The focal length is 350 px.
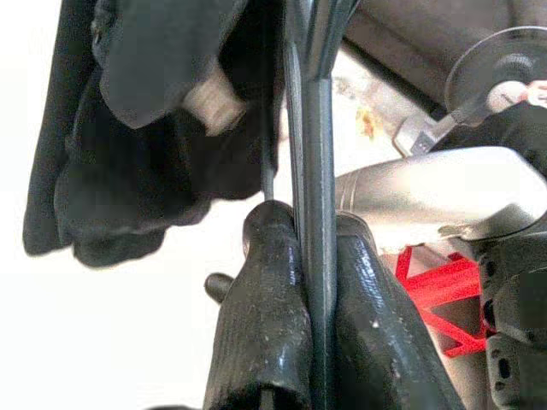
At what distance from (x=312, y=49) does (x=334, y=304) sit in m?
0.046

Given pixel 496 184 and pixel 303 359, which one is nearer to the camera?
pixel 303 359

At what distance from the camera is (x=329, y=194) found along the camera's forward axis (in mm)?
66

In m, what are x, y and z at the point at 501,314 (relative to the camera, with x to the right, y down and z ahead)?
(0.183, 0.089, 0.279)

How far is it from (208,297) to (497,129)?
658 millimetres

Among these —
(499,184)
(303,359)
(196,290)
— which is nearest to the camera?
(303,359)

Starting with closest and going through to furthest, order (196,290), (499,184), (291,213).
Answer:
1. (291,213)
2. (499,184)
3. (196,290)

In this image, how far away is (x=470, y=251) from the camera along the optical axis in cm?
32.8

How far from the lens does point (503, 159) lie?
28.6cm

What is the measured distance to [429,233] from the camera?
0.320 m

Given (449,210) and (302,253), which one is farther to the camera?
(449,210)

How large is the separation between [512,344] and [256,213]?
0.893ft

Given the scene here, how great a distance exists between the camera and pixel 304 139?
0.063 metres

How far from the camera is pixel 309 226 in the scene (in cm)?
6.6

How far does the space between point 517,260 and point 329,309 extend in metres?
0.300

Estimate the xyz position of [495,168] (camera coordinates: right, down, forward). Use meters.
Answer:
(0.182, -0.030, 0.286)

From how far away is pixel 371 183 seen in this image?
1.053 ft

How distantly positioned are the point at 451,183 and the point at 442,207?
2.3 centimetres

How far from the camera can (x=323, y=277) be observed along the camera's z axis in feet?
0.207

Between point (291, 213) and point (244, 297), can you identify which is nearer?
point (244, 297)

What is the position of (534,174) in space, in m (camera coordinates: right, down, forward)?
(0.217, -0.025, 0.289)

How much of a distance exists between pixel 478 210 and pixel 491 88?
2.833ft

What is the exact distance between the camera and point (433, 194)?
29.9 cm
